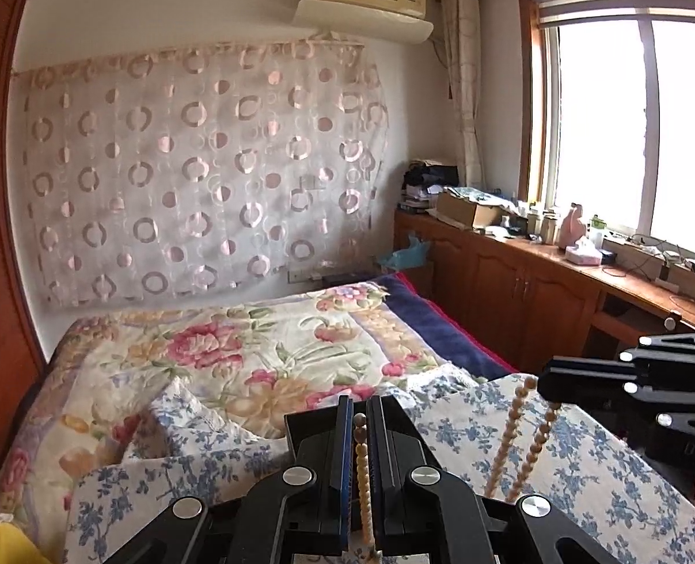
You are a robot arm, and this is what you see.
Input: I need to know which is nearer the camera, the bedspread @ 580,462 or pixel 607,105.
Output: The nearer one is the bedspread @ 580,462.
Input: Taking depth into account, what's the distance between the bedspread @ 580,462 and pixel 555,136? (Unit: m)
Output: Approximately 2.01 m.
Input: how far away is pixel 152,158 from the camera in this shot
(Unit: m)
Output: Close to 1.68 m.
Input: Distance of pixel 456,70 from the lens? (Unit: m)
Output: Maybe 1.91 m.
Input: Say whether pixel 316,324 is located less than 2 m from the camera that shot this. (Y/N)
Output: Y
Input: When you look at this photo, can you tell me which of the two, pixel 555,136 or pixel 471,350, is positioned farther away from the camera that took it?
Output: Pixel 555,136, it's more distant.
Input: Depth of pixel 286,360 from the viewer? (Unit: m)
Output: Its depth is about 1.06 m.
